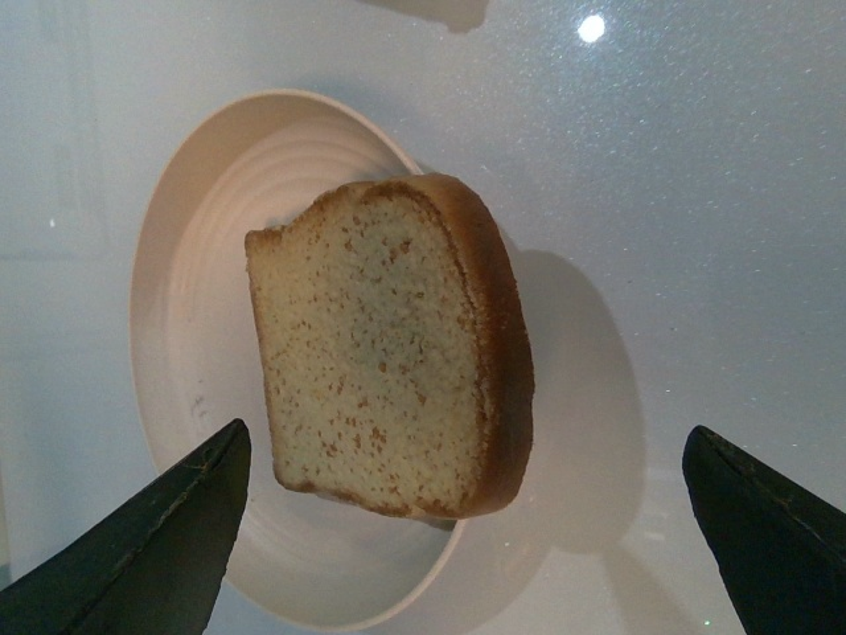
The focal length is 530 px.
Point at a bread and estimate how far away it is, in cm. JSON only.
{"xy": [391, 330], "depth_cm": 15.6}
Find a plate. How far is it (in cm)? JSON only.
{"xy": [327, 565], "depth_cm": 23.1}
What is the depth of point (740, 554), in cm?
8.5
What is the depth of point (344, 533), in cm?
23.1
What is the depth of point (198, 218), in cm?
26.2
